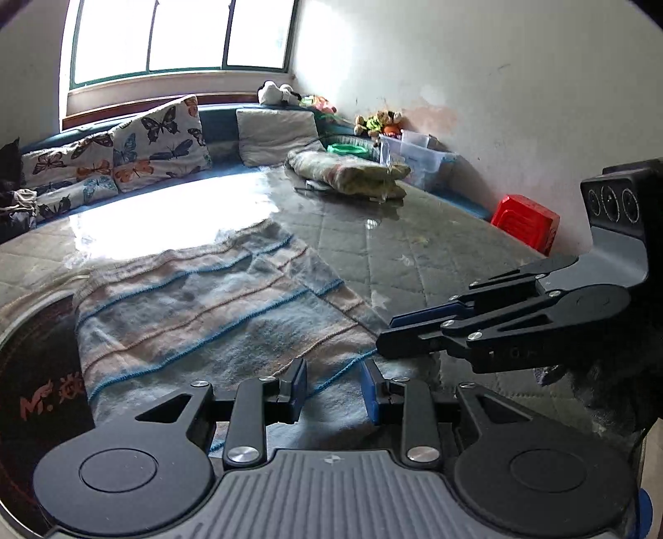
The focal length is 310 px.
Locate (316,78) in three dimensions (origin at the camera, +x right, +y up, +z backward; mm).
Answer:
(-146, 1905, -2285)

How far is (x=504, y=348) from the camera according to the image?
12.1cm

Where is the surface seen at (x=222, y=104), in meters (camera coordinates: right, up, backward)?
(-0.806, 1.356, -1.836)

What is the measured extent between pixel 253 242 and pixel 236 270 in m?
0.04

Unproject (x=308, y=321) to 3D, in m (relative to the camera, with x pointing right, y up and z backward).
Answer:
(-0.016, -0.020, -0.196)

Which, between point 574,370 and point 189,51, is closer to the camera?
point 574,370

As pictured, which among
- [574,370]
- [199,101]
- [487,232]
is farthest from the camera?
[199,101]

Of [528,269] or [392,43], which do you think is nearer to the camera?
[528,269]

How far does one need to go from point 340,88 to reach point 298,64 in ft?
2.25

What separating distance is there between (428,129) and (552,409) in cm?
197.6

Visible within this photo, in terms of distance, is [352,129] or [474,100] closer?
[474,100]

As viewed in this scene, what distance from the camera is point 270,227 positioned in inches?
10.87

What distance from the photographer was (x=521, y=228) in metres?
1.21

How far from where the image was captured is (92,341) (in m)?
0.16

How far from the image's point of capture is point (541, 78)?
1.06m

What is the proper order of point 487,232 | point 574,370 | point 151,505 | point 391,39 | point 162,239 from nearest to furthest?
1. point 151,505
2. point 574,370
3. point 162,239
4. point 487,232
5. point 391,39

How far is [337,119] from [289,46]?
1197 mm

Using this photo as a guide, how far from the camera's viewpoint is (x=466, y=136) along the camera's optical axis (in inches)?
61.30

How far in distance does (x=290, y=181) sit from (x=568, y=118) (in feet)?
5.18

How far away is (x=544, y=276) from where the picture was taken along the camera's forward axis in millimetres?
163

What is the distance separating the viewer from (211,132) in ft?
5.46

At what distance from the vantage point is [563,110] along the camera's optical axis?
1051 mm

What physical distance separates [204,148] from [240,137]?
281 mm
